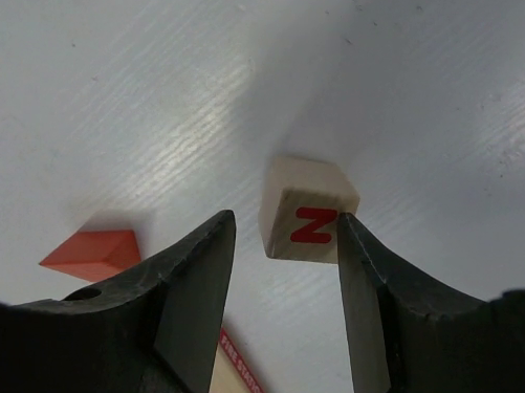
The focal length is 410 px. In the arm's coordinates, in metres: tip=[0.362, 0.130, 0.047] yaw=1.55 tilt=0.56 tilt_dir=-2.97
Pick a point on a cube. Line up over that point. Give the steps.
Cube: pixel (306, 193)
Where the gripper would land: (284, 222)
Error right in the picture ≈ 0.008 m
Error up in the picture ≈ 0.011 m
Picture right, in the arm's axes = (cos(yaw), sin(yaw)) = (cos(1.55), sin(1.55)) = (0.021, 1.000)
Picture up, in the arm's axes = (-sin(yaw), cos(yaw)) = (-1.000, 0.021)
Move = error right × picture right + error up × picture up = 0.008 × (0.021, 1.000) + 0.011 × (-1.000, 0.021) = (-0.011, 0.008) m
Target = tip + move = (0.362, 0.130) + (-0.011, 0.008) = (0.351, 0.138) m
Length of the move = √((-0.011)² + 0.008²) = 0.014 m
Lined up before the move (within 0.02 m)? 0.014 < 0.02, so yes
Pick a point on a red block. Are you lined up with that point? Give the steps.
Red block: pixel (92, 257)
Where the gripper would land: (284, 222)
Error right in the picture ≈ -0.083 m
Error up in the picture ≈ -0.025 m
Picture right, in the arm's axes = (cos(yaw), sin(yaw)) = (cos(1.55), sin(1.55)) = (0.021, 1.000)
Picture up, in the arm's axes = (-sin(yaw), cos(yaw)) = (-1.000, 0.021)
Move = error right × picture right + error up × picture up = -0.083 × (0.021, 1.000) + (-0.025) × (-1.000, 0.021) = (0.023, -0.084) m
Target = tip + move = (0.362, 0.130) + (0.023, -0.084) = (0.385, 0.046) m
Length of the move = √(0.023² + (-0.084)²) = 0.087 m
Lined up (within 0.02 m)? 0.087 ≥ 0.02, so no
